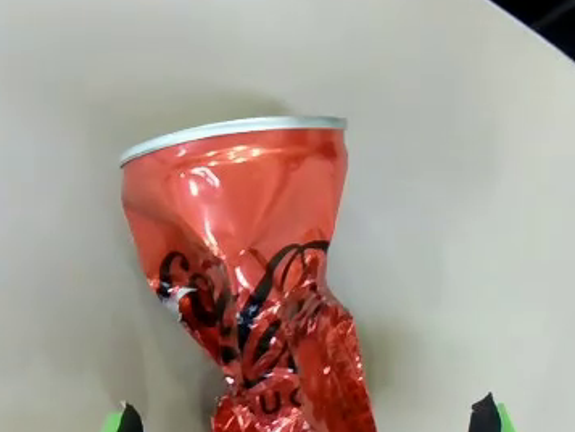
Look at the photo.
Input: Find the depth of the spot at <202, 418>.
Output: approximately 159mm
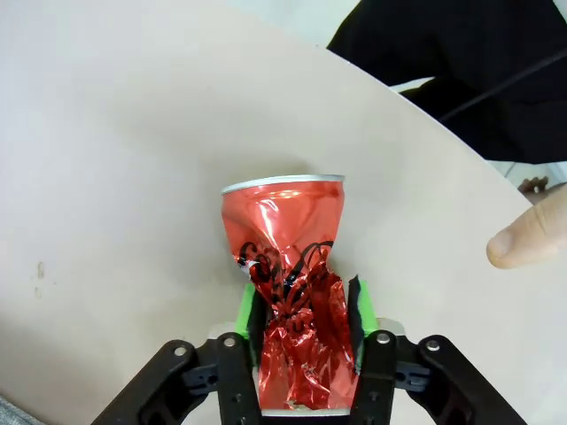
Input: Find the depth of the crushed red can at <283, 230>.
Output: approximately 113mm
